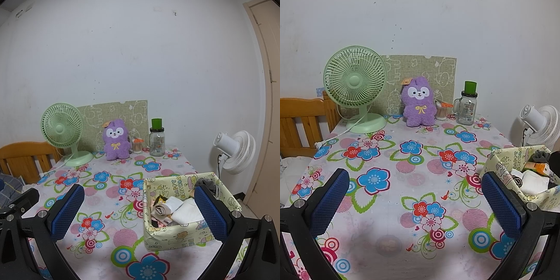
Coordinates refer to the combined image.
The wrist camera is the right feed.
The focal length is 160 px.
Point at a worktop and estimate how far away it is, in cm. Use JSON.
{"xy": [402, 192], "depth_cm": 34.2}
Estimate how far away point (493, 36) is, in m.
0.655
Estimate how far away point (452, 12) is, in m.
0.594
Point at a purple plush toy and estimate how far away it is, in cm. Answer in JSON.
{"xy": [419, 105], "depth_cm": 63.8}
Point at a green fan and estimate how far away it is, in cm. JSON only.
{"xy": [355, 86], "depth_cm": 47.4}
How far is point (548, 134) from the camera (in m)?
0.622
